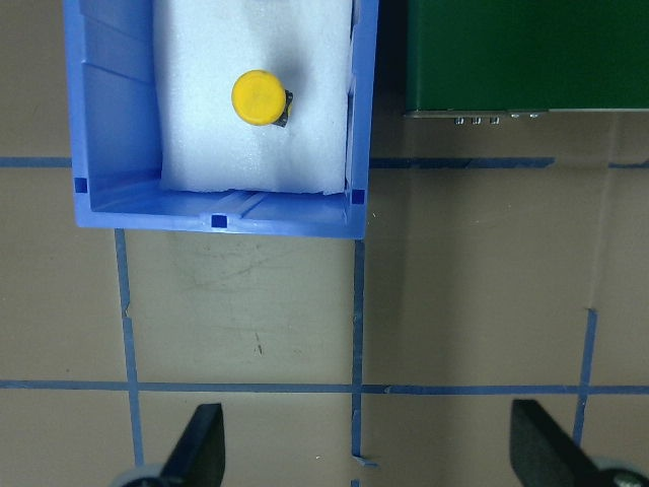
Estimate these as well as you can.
<question>Can I get the width of the yellow button at pixel [258, 91]?</question>
<answer>3.8 centimeters</answer>
<question>Now determine: the yellow button at pixel [258, 91] or the white foam at pixel [208, 41], which is farther from the camera?</question>
<answer>the white foam</answer>
